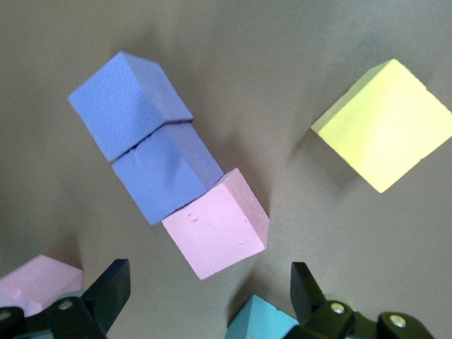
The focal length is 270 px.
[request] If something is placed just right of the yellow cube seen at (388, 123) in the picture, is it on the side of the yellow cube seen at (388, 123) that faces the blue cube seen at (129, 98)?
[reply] no
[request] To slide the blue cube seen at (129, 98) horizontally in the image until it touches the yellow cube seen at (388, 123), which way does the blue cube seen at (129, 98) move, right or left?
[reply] right
